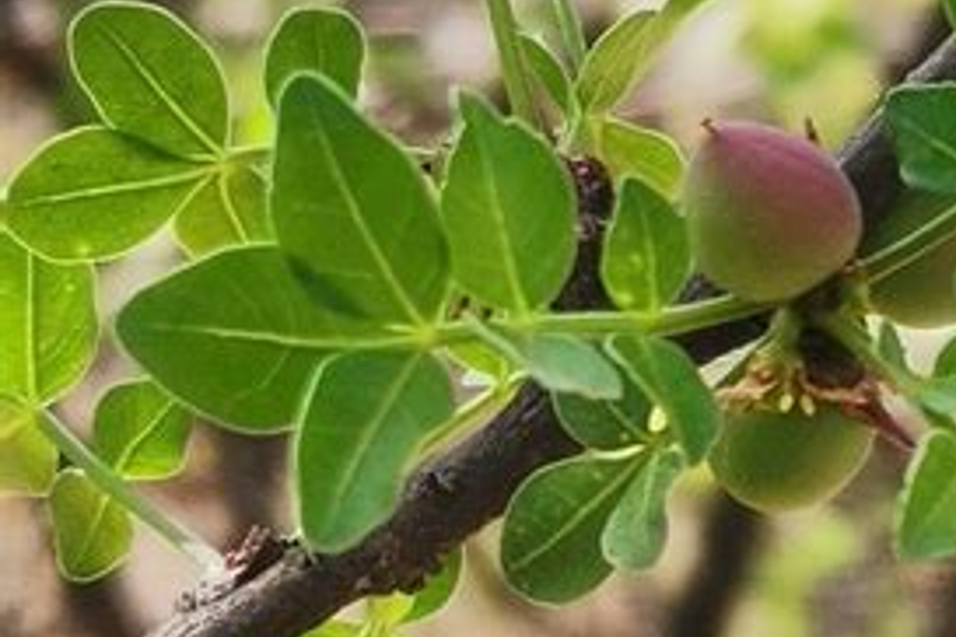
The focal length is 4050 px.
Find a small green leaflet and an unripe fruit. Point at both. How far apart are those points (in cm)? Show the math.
Small green leaflet: at (355, 208), depth ≈ 27.0 cm
Unripe fruit: at (768, 211), depth ≈ 28.8 cm
Offset in the image plane ≈ 2.7 cm
Depth offset = 28.8 − 27.0 = 1.8 cm
Total distance = √(offset in the image plane² + depth offset²) = √(2.7² + 1.8²) = 3.2 cm
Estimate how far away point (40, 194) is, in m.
0.329
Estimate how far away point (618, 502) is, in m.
0.300
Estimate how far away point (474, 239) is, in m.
0.274
